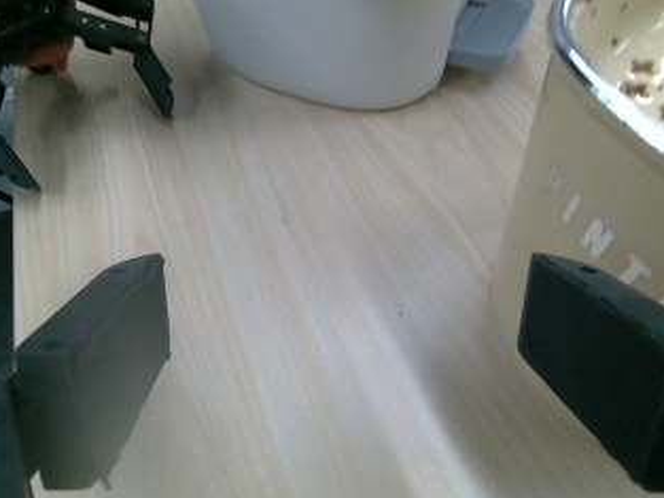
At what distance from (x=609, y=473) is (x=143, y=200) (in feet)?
0.845

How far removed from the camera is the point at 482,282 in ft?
0.732

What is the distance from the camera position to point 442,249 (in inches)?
9.21

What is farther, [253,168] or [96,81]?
[96,81]

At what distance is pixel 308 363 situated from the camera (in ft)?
0.676

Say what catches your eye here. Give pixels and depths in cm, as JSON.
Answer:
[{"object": "cream canister", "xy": [641, 208], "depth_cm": 10.4}]

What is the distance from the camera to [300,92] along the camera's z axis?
29.4cm

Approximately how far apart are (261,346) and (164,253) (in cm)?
7.9

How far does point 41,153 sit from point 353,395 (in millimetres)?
256

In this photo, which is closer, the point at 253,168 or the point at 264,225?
the point at 264,225

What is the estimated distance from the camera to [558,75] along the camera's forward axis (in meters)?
0.116

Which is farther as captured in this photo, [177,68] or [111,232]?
[177,68]

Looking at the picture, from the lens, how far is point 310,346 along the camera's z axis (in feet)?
0.689

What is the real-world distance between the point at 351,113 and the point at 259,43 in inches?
2.73

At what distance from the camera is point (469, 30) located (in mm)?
282

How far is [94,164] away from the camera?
284 mm

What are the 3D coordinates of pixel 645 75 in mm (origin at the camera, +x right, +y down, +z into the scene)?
(94, -52, 143)

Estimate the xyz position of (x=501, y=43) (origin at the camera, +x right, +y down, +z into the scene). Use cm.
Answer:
(9.8, -12.0, 27.4)
